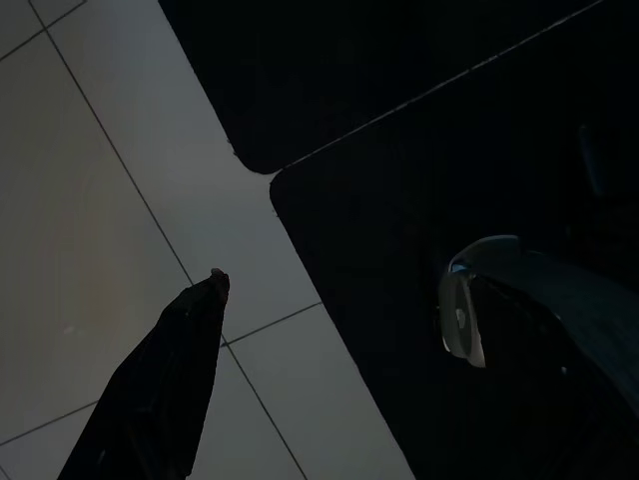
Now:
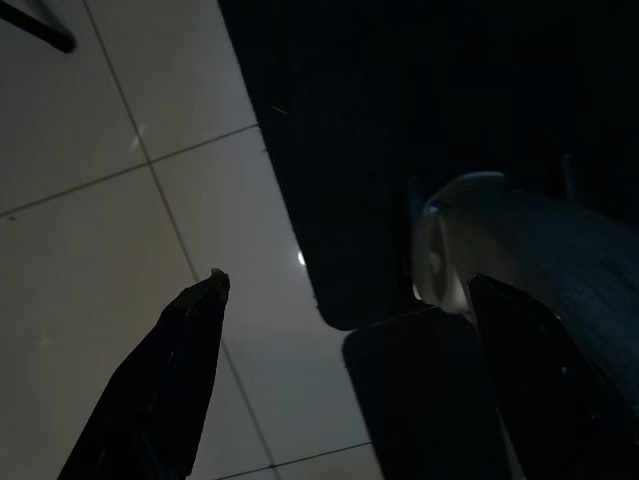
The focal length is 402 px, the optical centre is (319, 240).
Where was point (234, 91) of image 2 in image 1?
out of view
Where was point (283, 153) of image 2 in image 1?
out of view
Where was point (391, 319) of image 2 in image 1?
[311, 151]
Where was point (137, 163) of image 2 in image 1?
[37, 35]
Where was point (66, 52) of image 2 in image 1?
out of view
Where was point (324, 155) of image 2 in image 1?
out of view
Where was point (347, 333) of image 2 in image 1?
[270, 176]
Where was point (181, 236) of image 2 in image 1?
[90, 101]
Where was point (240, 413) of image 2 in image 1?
[182, 284]
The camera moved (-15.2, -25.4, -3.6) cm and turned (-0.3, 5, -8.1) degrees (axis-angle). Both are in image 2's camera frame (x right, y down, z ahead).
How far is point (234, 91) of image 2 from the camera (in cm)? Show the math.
Same point in image 1: out of view, so can't triangulate
Estimated depth ~ 55.2 cm
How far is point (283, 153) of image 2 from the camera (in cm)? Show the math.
Same point in image 1: out of view, so can't triangulate
Estimated depth ~ 56.6 cm
